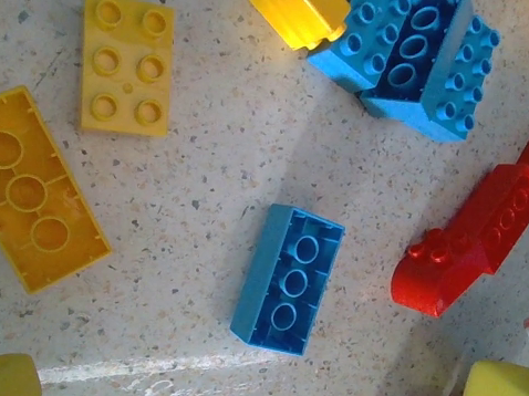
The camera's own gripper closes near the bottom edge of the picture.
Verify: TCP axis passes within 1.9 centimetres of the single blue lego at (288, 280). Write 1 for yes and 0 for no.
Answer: 0
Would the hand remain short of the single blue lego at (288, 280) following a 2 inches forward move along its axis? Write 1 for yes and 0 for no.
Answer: 1
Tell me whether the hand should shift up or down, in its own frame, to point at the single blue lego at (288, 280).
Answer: down
